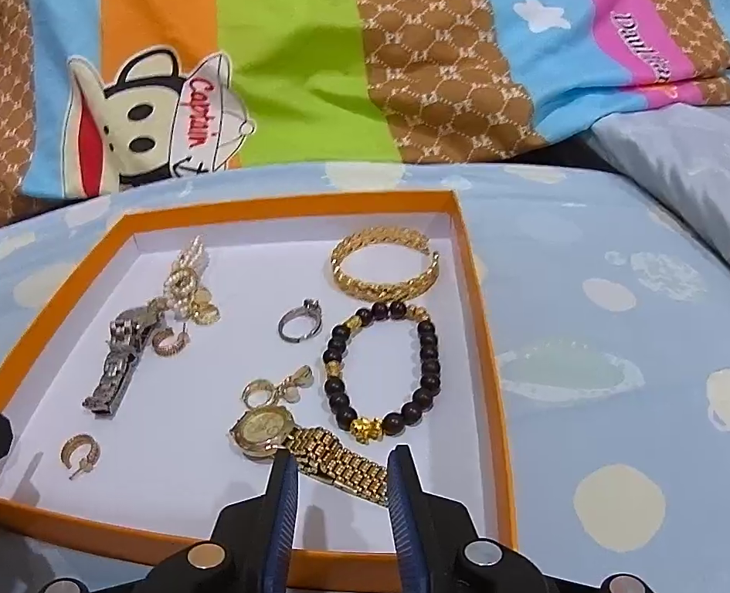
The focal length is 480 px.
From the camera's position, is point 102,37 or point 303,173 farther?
point 102,37

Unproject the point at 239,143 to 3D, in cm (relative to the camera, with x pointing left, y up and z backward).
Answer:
(12.2, 15.5, -44.9)

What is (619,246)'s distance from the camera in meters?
0.27

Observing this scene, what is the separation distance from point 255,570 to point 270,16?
498mm

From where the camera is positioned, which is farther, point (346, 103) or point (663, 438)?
point (346, 103)

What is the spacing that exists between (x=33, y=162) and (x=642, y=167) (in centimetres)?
60.8

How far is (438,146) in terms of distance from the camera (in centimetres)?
44.6

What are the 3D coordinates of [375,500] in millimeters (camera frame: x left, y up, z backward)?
(-4, -66, -146)

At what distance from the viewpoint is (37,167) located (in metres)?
0.44

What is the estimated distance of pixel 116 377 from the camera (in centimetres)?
19.2

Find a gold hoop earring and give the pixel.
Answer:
[79,452]

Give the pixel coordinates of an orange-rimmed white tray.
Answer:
(497, 369)

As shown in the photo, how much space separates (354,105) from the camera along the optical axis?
0.46 metres

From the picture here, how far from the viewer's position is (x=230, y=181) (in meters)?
0.36

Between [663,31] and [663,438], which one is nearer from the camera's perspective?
[663,438]

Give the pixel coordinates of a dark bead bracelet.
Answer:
(388, 369)

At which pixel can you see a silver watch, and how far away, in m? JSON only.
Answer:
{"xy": [118, 361], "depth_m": 0.198}

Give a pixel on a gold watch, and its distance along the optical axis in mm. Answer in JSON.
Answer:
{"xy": [307, 442], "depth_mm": 156}

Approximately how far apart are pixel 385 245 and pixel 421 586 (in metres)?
0.22

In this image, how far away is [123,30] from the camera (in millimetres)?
410

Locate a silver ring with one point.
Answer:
(300, 323)

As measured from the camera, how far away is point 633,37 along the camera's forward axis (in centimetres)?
45.5

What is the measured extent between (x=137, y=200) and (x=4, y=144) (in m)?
0.29
